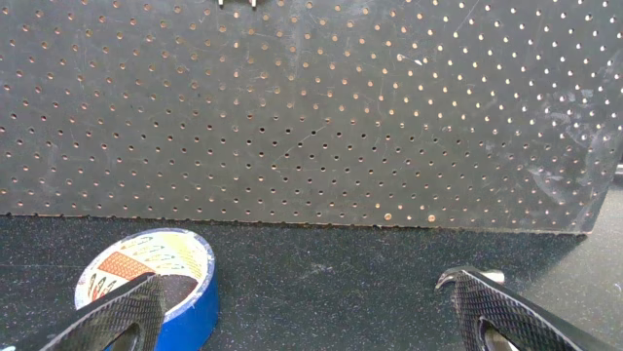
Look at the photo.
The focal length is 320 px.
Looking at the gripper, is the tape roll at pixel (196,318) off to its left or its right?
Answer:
I'm going with left.
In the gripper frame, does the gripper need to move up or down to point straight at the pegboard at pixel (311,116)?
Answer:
It's down in the gripper's frame.
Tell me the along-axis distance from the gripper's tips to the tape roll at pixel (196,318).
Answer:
2.7 inches forward.
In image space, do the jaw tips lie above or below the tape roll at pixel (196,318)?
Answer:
The jaw tips appear above the tape roll at pixel (196,318) in the picture.
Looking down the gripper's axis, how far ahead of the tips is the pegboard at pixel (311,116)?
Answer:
Looks like 9.1 inches.
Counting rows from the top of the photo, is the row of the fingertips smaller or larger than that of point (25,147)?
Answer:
The row number is larger for the fingertips.
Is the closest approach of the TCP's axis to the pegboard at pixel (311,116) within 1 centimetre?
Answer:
no
